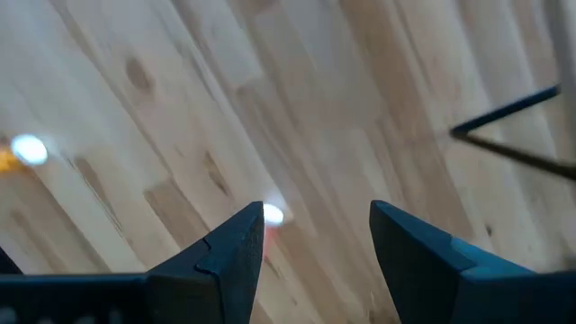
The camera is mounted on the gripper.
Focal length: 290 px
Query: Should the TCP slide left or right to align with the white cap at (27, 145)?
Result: left
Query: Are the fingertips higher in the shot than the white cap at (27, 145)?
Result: no
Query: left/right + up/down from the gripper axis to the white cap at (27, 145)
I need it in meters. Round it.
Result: 0.27 to the left; 0.03 down
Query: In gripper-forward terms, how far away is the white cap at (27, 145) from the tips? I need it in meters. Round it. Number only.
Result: 0.17
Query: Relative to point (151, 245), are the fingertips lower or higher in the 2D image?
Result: higher
